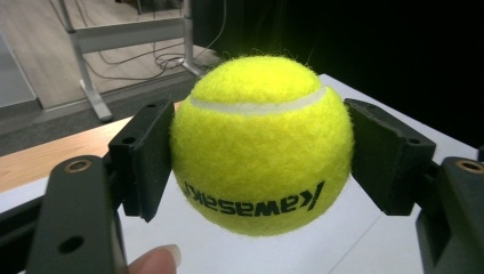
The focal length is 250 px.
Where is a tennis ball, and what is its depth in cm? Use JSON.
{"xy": [260, 139], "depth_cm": 7.8}
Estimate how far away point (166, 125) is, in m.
0.099
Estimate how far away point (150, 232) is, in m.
0.273
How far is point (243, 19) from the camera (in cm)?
170.5
